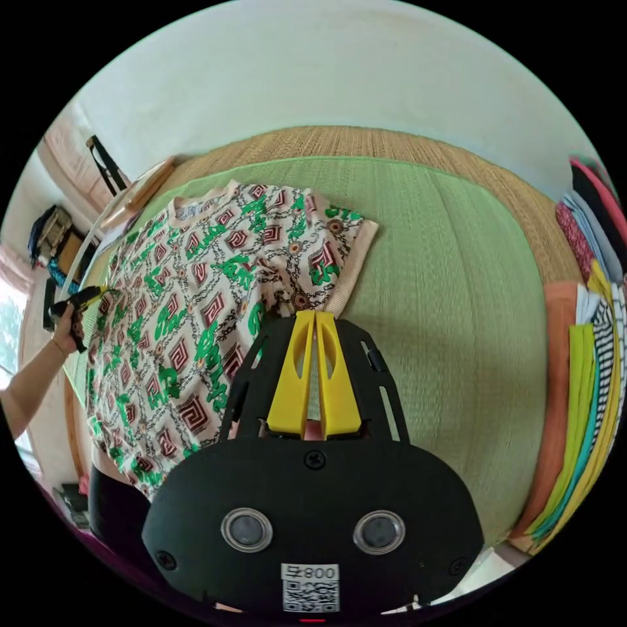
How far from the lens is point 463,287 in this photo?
0.667 feet

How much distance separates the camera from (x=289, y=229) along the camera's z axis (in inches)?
10.91

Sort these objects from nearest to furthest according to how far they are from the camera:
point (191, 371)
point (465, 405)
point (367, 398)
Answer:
point (367, 398) → point (465, 405) → point (191, 371)

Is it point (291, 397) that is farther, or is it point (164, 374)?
point (164, 374)

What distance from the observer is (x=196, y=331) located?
245mm

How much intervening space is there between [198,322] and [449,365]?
0.349m

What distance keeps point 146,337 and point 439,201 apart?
0.614 metres

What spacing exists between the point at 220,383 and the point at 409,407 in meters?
0.231

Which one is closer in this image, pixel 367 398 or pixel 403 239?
pixel 367 398

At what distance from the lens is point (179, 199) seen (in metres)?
0.377

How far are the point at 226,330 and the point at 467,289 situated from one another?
1.119ft

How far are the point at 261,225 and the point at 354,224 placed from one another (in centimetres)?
15.9

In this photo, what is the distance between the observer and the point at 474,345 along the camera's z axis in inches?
7.01

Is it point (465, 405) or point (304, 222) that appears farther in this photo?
point (304, 222)

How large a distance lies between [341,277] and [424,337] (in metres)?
0.130

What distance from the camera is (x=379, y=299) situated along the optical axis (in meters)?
0.220

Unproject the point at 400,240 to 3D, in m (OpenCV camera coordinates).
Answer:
(0.134, -0.118, 0.242)

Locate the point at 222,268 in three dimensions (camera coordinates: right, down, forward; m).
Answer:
(-0.147, -0.082, 0.276)

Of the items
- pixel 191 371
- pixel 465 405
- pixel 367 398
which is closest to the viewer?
pixel 367 398

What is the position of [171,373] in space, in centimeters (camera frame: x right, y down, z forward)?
(-21.8, 8.5, 22.9)

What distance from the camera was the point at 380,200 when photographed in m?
0.274

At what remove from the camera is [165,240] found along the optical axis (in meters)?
0.344

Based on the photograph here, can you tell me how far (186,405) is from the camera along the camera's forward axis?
0.681 ft
